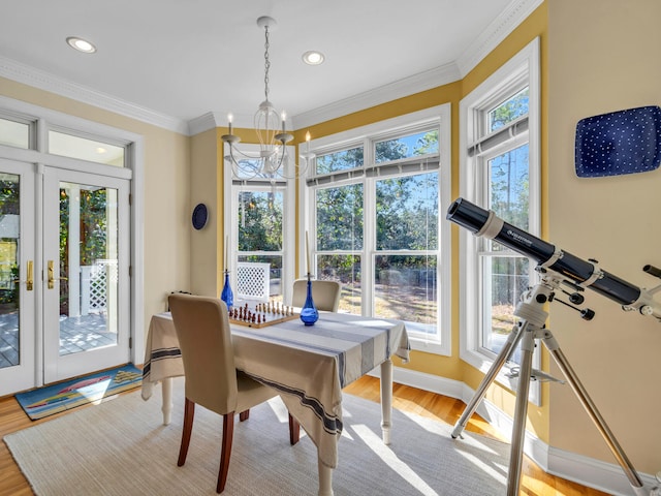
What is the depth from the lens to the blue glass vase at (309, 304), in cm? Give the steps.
Edge pixels: (309, 272), (309, 326)
True span across the view ≈ 31.5 cm
Span in pixels = 326 - 272 = 54 px
Focal length ≈ 330 px
Distance from the camera = focal length · true span / span in pixels = 330 · 31.5 / 54 = 192.5 cm
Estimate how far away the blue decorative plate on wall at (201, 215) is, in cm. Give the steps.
Edge pixels: (200, 203), (199, 230)
True span across the view ≈ 31.6 cm
Span in pixels = √((200 - 199)² + (230 - 203)²) = 27 px
Distance from the camera = focal length · true span / span in pixels = 330 · 31.6 / 27 = 386.2 cm
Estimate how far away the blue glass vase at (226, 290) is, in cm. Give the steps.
Edge pixels: (228, 270), (228, 310)
True span across the view ≈ 27.8 cm
Span in pixels = 310 - 270 = 40 px
Distance from the camera = focal length · true span / span in pixels = 330 · 27.8 / 40 = 229.3 cm
